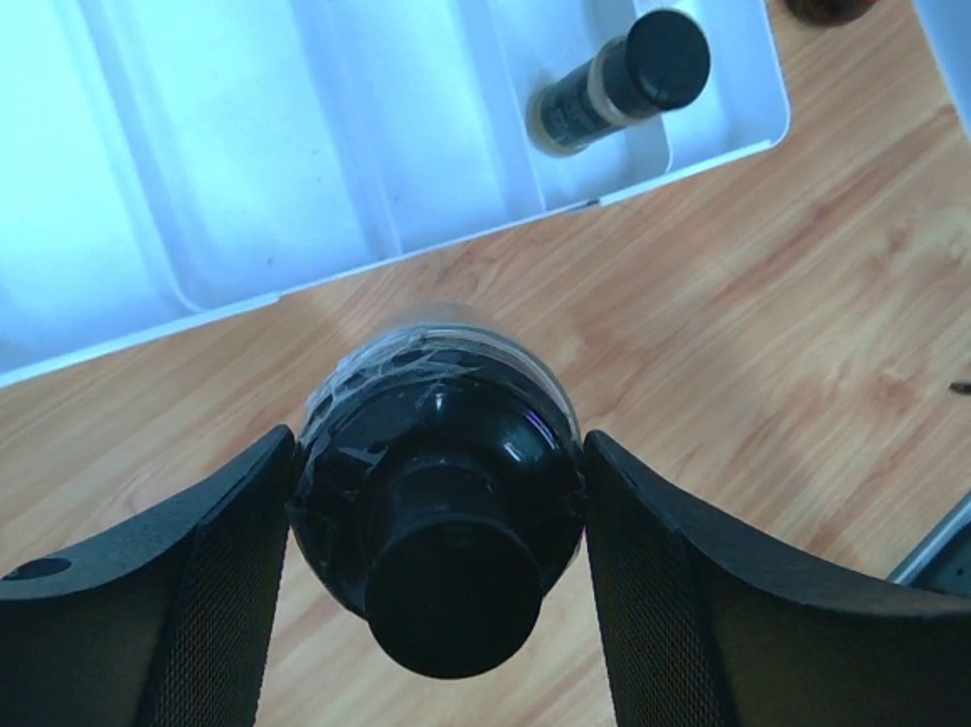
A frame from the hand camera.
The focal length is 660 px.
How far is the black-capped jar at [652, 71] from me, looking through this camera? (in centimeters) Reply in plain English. Seen from the camera, the black-capped jar at [652, 71] lies at a depth of 26.9 cm.
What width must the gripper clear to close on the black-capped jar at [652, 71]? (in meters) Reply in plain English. The true width of the black-capped jar at [652, 71] is 0.036 m.
